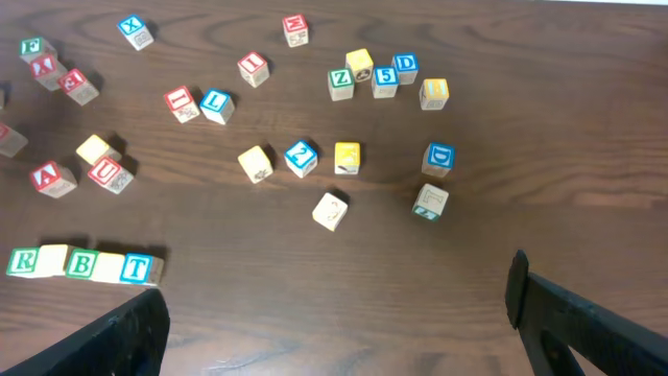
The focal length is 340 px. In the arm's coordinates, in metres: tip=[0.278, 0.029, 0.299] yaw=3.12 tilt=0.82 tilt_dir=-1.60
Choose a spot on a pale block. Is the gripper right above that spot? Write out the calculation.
Pale block: pixel (330, 210)
Going straight down, the gripper lands at: (327, 322)
Error right in the picture ≈ 0.001 m
Error up in the picture ≈ 0.120 m
Picture right, in the arm's axes = (cos(yaw), sin(yaw)) = (cos(3.12), sin(3.12)) = (-1.000, 0.022)
Picture up, in the arm's axes = (-sin(yaw), cos(yaw)) = (-0.022, -1.000)
Move = error right × picture right + error up × picture up = 0.001 × (-1.000, 0.022) + 0.120 × (-0.022, -1.000) = (-0.004, -0.120) m
Target = tip + move = (0.278, 0.029) + (-0.004, -0.120) = (0.274, -0.091) m
Length of the move = √((-0.004)² + (-0.120)²) = 0.120 m
Lined up (within 0.02 m)? 0.120 ≥ 0.02, so no
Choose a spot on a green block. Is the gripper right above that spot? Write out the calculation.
Green block: pixel (85, 256)
Going straight down, the gripper lands at: (327, 322)
Error right in the picture ≈ -0.268 m
Error up in the picture ≈ 0.064 m
Picture right, in the arm's axes = (cos(yaw), sin(yaw)) = (cos(3.12), sin(3.12)) = (-1.000, 0.022)
Picture up, in the arm's axes = (-sin(yaw), cos(yaw)) = (-0.022, -1.000)
Move = error right × picture right + error up × picture up = -0.268 × (-1.000, 0.022) + 0.064 × (-0.022, -1.000) = (0.267, -0.070) m
Target = tip + move = (0.278, 0.029) + (0.267, -0.070) = (0.545, -0.041) m
Length of the move = √(0.267² + (-0.070)²) = 0.276 m
Lined up (within 0.02 m)? 0.276 ≥ 0.02, so no
